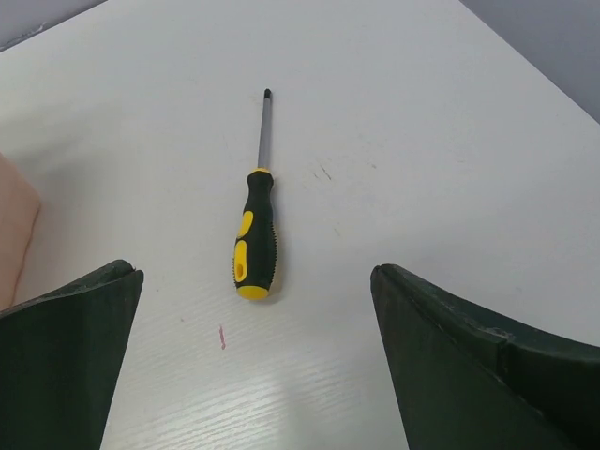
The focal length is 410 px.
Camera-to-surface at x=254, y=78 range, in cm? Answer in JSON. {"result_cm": 38.6}
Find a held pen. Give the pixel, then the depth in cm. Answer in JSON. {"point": null, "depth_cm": null}
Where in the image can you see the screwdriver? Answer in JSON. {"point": [253, 234]}
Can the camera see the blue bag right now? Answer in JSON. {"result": false}
